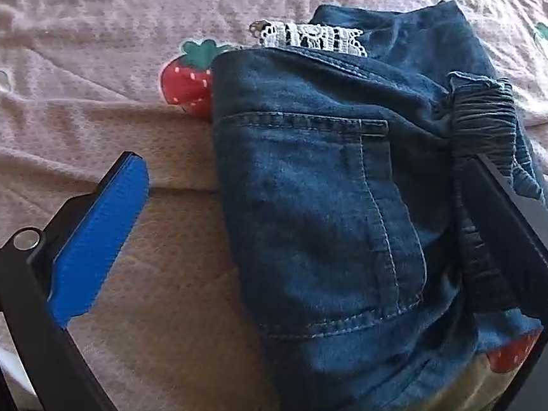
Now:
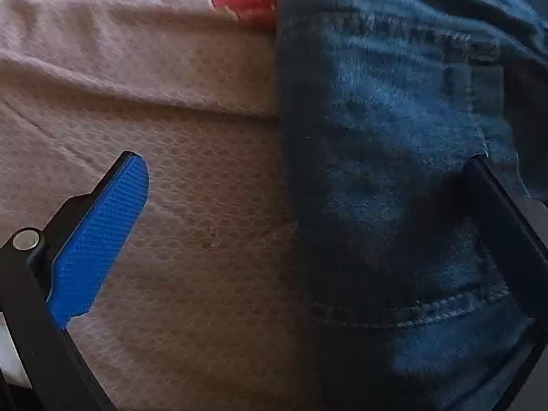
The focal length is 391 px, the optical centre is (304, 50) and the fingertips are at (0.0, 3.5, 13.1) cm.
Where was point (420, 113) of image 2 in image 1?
[320, 184]
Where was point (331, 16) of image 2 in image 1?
[250, 115]
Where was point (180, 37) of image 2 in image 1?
[140, 129]
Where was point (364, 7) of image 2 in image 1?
[275, 105]
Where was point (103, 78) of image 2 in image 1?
[86, 167]
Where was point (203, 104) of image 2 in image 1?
[163, 183]
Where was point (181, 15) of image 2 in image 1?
[139, 110]
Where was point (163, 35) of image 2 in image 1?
[127, 128]
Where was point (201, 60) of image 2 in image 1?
[158, 147]
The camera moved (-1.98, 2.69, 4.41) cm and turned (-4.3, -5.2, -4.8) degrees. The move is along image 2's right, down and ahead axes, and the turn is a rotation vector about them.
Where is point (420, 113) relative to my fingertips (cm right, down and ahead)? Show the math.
In image 1: (320, 184)
Lens distortion: small
Corrected for the turn = (320, 184) rotated by (4.3, 5.2, 4.8) degrees = (345, 155)
Shift in x = 345 − 420 = -75 px
Pixels from centre = 345 − 304 = 41 px
Depth = (focal length × move right − pixels from centre × move ahead) ÷ shift = (391 × (-1.98) − 41 × 4.41) ÷ (-75) = (-774.18 − 180.81) ÷ (-75) = -954.99 ÷ (-75) = 12.7 cm
Right of the camera = (x − centre x) × depth ÷ focal length = (420 − 304) × 12.7 ÷ 391 = 3.8 cm
Down from the camera = (y − centre y) × depth ÷ focal length = (113 − 50) × 12.7 ÷ 391 = 2.0 cm
From the fingertips = (right, down, depth) − fingertips = (3.8, 2.0, 12.7) − (0.0, 3.5, 13.1) = (3.8, -1.5, -0.4) cm
Would the fingertips close on that exact spot? maybe
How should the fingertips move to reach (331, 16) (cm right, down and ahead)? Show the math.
In image 1: (250, 115)
Lens distortion: small
Corrected for the turn = (250, 115) rotated by (4.3, 5.2, 4.8) degrees = (282, 82)
Shift in y = 82 − 16 = 66 px
Pixels from centre = 82 − 50 = 32 px
Depth = (focal length × move down − pixels from centre × move ahead) ÷ shift = (391 × 2.69 − 32 × 4.41) ÷ 66 = (1051.79 − 141.12) ÷ 66 = 910.67 ÷ 66 = 13.8 cm
Right of the camera = (x − centre x) × depth ÷ focal length = (331 − 304) × 13.8 ÷ 391 = 1.0 cm
Down from the camera = (y − centre y) × depth ÷ focal length = (16 − 50) × 13.8 ÷ 391 = -1.2 cm
From the fingertips = (right, down, depth) − fingertips = (1.0, -1.2, 13.8) − (0.0, 3.5, 13.1) = (1.0, -4.7, 0.7) cm
Would the fingertips close on that exact spot? no
